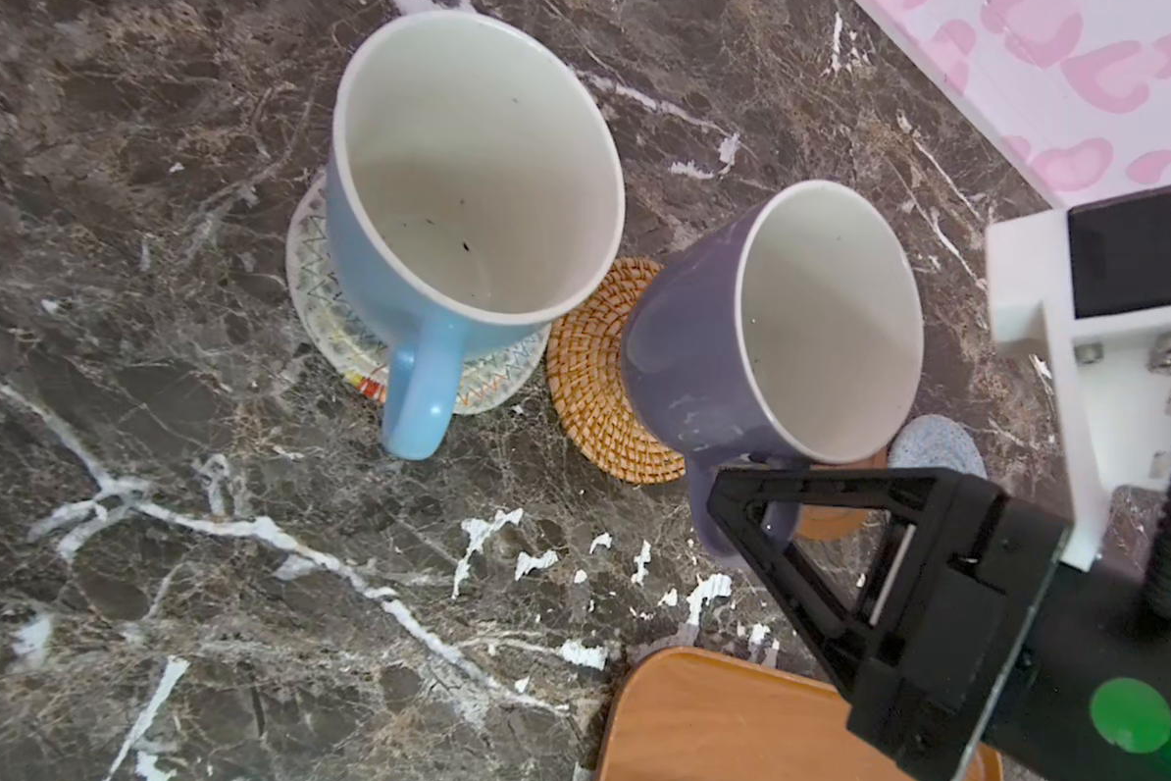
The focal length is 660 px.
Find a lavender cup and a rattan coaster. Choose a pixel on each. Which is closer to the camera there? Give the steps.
Lavender cup: pixel (735, 401), depth ≈ 21.4 cm
Rattan coaster: pixel (604, 426), depth ≈ 31.7 cm
Depths: 21.4 < 31.7
Closer: lavender cup
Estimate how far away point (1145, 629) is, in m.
0.15
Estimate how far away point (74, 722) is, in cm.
21.5
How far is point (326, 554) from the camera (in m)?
0.26
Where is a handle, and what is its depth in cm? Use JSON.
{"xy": [428, 364], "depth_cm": 18.3}
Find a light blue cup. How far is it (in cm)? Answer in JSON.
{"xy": [480, 94], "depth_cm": 21.0}
